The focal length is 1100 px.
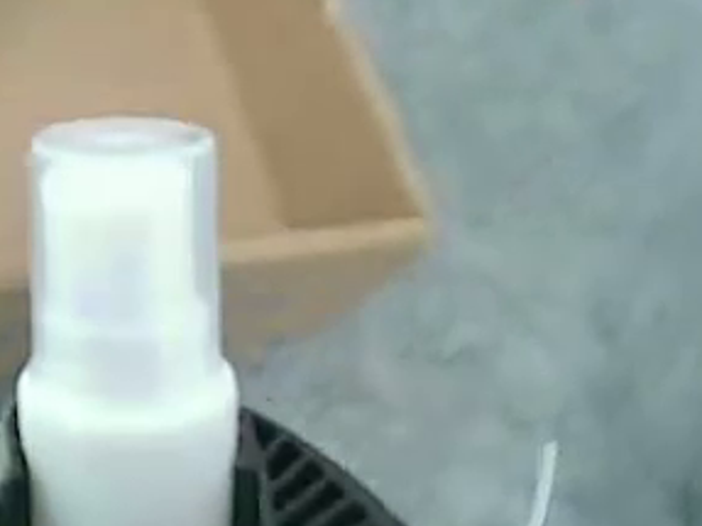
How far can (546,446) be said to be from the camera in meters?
0.306

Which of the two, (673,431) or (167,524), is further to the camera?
(673,431)

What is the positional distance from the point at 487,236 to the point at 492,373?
0.152 ft

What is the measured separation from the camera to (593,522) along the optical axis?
300mm

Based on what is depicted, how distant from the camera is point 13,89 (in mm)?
302

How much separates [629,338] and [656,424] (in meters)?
0.027

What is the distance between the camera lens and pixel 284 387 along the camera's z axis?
0.934ft

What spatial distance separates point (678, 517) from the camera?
0.313 metres

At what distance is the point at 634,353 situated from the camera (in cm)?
33.7

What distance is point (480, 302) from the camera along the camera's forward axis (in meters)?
0.322

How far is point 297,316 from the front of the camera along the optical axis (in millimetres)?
281

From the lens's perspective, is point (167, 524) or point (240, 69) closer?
point (167, 524)

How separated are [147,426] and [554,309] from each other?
23.3 cm

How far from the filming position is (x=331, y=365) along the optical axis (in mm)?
292

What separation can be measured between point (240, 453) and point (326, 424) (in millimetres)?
162

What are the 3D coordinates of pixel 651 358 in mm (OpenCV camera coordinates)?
(87, 28, 339)

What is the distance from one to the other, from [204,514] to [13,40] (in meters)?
0.226

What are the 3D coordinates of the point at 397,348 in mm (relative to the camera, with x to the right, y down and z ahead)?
(12, 23, 302)

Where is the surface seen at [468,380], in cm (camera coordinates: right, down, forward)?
(3.1, 3.2, 30.6)
